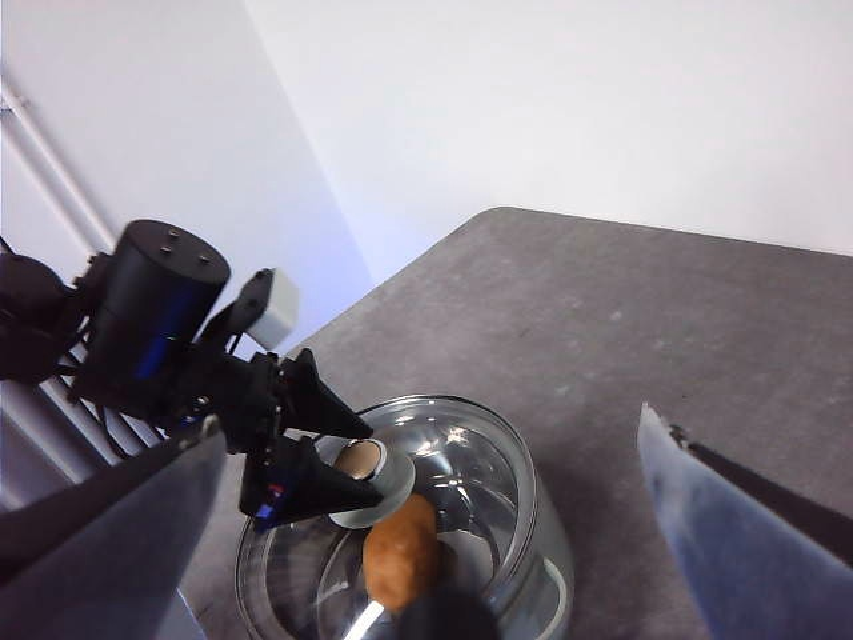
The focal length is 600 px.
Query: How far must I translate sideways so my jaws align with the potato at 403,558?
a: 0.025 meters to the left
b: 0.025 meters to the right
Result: a
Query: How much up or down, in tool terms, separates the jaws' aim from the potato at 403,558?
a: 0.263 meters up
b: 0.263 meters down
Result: b
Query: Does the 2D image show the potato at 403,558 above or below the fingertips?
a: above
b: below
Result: b
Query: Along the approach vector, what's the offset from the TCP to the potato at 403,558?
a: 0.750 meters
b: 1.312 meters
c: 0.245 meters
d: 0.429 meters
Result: c
